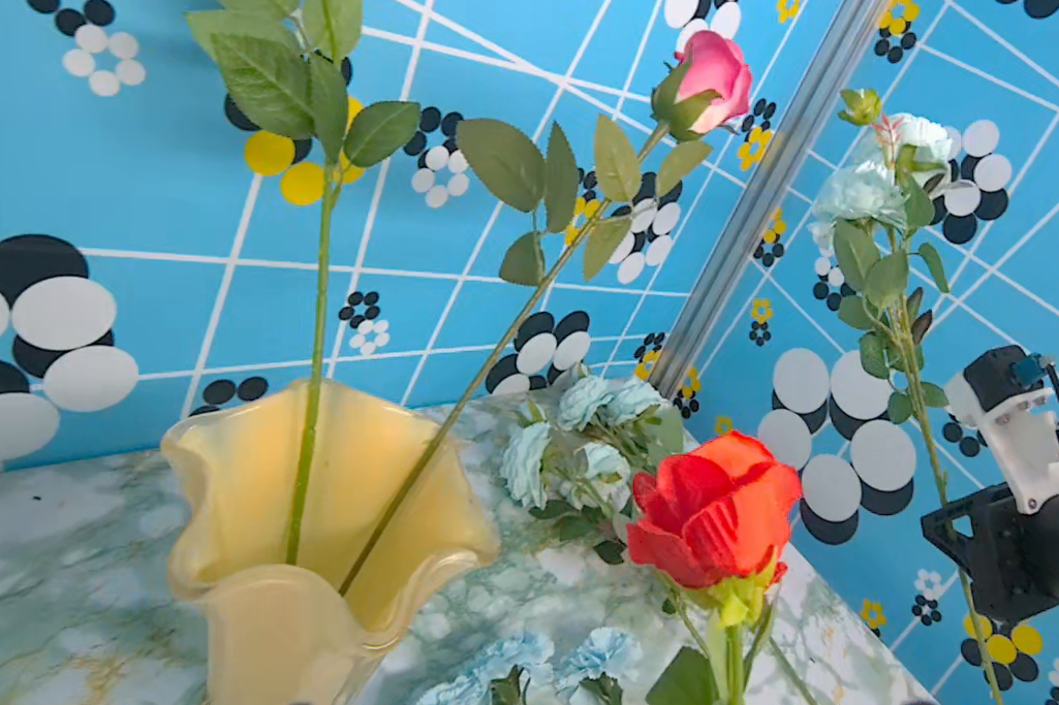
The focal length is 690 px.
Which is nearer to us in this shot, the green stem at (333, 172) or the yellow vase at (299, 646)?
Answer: It's the yellow vase.
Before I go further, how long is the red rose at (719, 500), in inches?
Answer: Roughly 3.0 in.
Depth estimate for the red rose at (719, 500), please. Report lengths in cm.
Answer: About 27.2 cm.
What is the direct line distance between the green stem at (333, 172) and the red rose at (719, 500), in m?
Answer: Estimated: 0.260 m.
